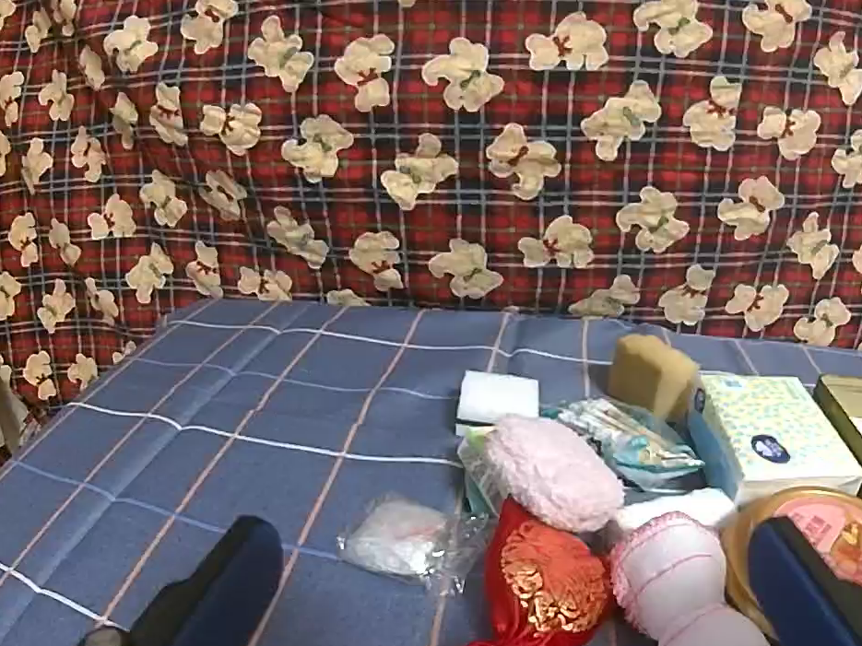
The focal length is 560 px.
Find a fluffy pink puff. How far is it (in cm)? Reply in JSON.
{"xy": [540, 461], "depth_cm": 28.2}
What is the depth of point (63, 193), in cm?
55.9
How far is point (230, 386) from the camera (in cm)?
44.8
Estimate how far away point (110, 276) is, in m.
0.618
